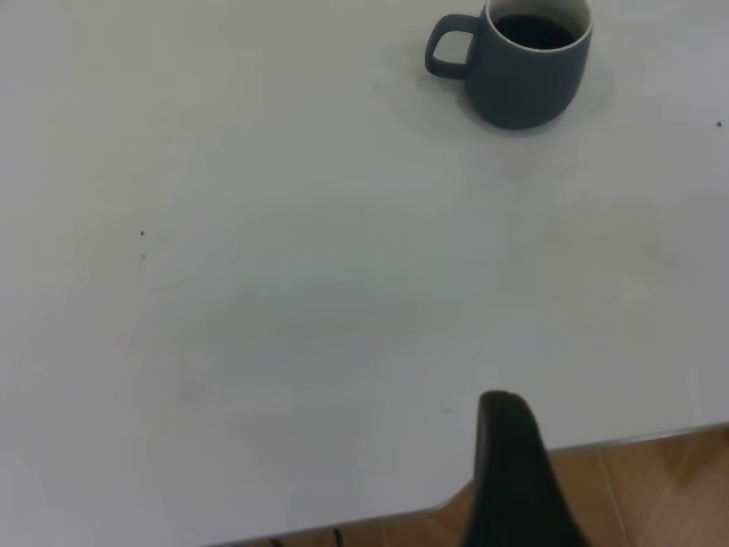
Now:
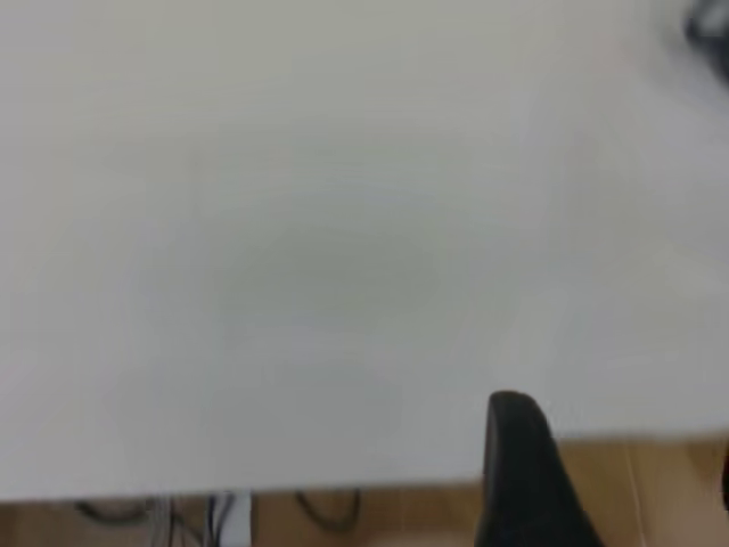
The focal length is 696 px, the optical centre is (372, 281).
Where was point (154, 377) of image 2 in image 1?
[109, 444]
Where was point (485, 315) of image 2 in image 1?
[436, 349]
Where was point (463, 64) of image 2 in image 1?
[393, 112]
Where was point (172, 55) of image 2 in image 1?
[110, 126]
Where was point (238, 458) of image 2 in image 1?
[200, 518]
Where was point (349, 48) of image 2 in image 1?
[282, 106]
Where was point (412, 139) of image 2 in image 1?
[351, 186]
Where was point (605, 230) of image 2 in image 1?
[542, 257]
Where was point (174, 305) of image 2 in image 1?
[126, 370]
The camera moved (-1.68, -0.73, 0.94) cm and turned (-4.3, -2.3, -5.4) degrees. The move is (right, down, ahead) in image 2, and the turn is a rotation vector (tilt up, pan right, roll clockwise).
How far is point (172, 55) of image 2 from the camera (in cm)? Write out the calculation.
Same point in image 1: (110, 126)
Lens distortion: small
Without the rotation = (110, 126) rotated by (4.3, 2.3, 5.4) degrees = (155, 50)
Disparity in x = 155 − 172 = -17 px
Pixels from centre = 155 − 372 = -217 px
Depth = (focal length × move right − pixels from centre × move ahead) / disparity = (696 × (-1.68) − (-217) × 0.94) / (-17) = (-1169.28 − (-203.98)) / (-17) = -965.3 / (-17) = 56.8 cm
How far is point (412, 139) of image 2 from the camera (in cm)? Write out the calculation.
Same point in image 1: (351, 186)
Lens distortion: small
Without the rotation = (351, 186) rotated by (4.3, 2.3, 5.4) degrees = (390, 132)
Disparity in x = 390 − 412 = -22 px
Pixels from centre = 390 − 372 = 18 px
Depth = (focal length × move right − pixels from centre × move ahead) / disparity = (696 × (-1.68) − 18 × 0.94) / (-22) = (-1169.28 − 16.92) / (-22) = -1186.2 / (-22) = 53.9 cm
